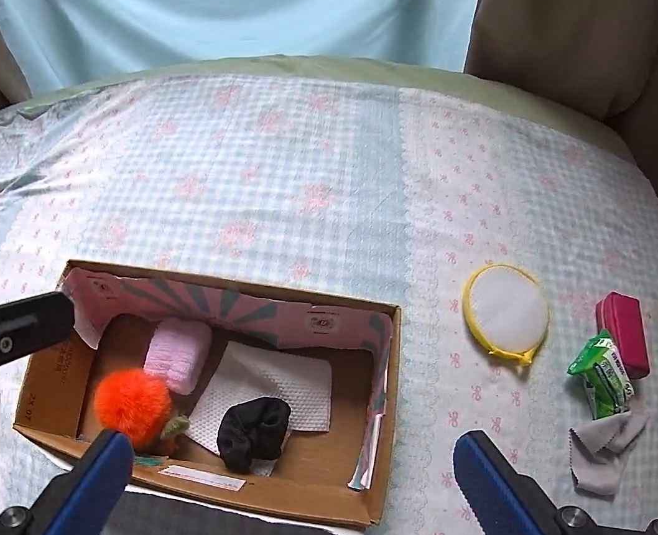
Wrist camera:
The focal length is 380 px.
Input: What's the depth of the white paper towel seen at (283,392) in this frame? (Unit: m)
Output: 0.335m
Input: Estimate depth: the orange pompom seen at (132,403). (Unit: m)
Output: 0.282m
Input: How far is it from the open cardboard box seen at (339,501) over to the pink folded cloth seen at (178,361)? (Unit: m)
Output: 0.191m
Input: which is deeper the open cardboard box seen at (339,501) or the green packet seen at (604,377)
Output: The green packet
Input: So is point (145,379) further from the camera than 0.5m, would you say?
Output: No
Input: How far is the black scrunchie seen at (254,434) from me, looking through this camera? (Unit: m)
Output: 0.302m
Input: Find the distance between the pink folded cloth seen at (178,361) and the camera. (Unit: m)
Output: 0.324m
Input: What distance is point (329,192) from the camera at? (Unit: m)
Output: 0.487m
